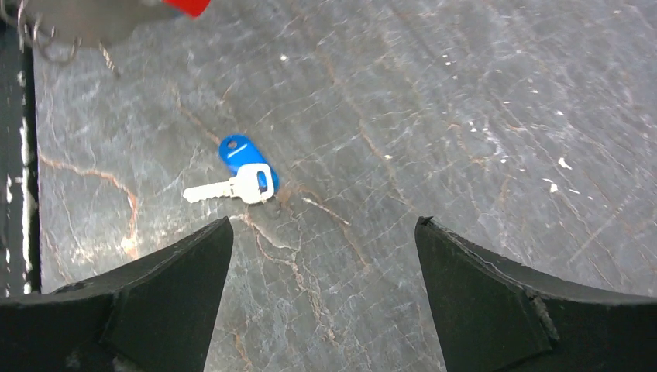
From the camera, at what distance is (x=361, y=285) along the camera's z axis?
0.657ft

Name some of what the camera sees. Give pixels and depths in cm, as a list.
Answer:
- blue cap [239,153]: 21.3 cm

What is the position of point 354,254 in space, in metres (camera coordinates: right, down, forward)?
(0.017, 0.041, 0.206)

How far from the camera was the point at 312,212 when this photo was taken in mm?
210

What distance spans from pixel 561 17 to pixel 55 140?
41.9 centimetres

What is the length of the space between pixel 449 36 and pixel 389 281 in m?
0.210

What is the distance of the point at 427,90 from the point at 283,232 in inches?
6.08

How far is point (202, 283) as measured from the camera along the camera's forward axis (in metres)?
0.113

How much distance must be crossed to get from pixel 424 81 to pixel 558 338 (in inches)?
9.08

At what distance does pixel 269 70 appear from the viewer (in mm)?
240

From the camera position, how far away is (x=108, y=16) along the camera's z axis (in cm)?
23.4

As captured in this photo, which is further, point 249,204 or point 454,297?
point 249,204

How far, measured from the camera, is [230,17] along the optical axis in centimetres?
25.0

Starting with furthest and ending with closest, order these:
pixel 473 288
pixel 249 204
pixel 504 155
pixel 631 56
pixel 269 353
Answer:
1. pixel 631 56
2. pixel 504 155
3. pixel 249 204
4. pixel 269 353
5. pixel 473 288

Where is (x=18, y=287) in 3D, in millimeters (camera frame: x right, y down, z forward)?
(-159, 52, 172)

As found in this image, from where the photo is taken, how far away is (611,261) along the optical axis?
9.18 inches

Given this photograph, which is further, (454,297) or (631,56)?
(631,56)

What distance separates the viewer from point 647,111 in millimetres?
287
